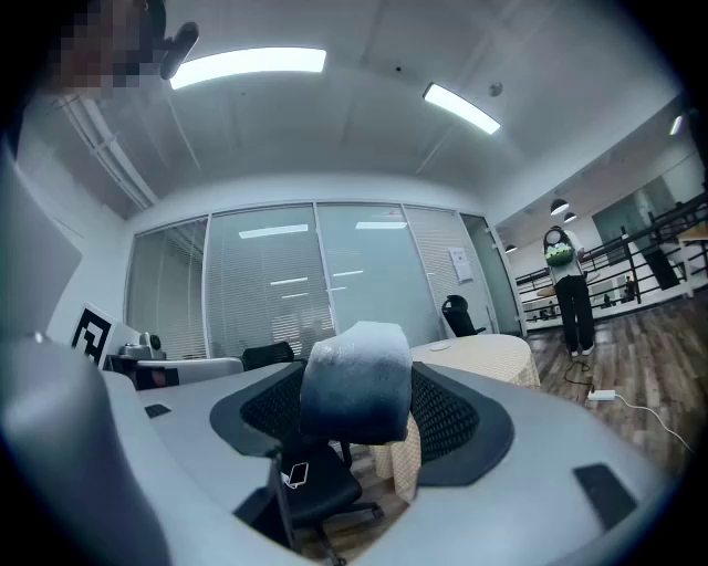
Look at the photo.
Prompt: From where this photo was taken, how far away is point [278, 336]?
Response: Roughly 121.7 cm.

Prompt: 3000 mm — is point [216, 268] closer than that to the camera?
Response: Yes.

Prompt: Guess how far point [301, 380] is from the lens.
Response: Roughly 8.5 cm.

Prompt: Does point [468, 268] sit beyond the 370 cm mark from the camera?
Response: No.

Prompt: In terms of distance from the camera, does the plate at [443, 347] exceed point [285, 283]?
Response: No.

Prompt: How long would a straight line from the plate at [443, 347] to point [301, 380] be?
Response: Roughly 127.8 cm.

